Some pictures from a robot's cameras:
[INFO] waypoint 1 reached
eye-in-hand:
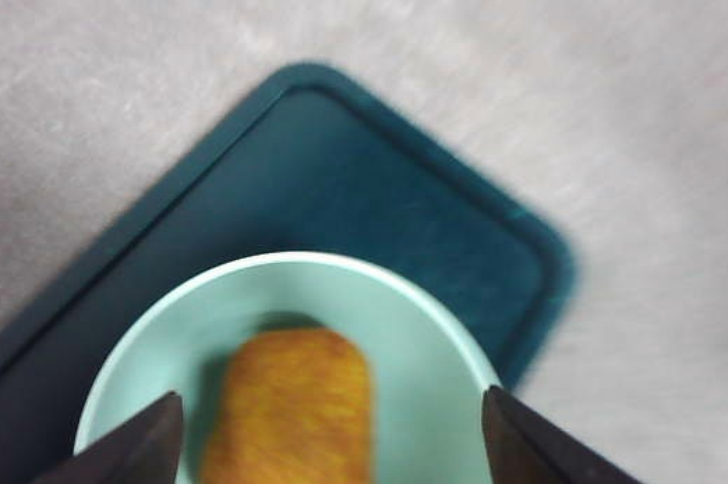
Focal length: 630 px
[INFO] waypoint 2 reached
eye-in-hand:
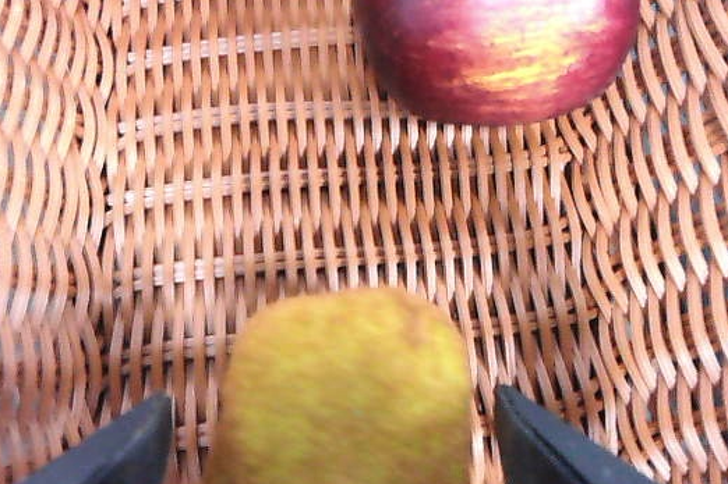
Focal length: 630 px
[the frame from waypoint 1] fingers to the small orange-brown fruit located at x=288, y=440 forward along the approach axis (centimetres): 5
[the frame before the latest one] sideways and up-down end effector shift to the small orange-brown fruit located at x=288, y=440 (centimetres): left: 2, down: 5
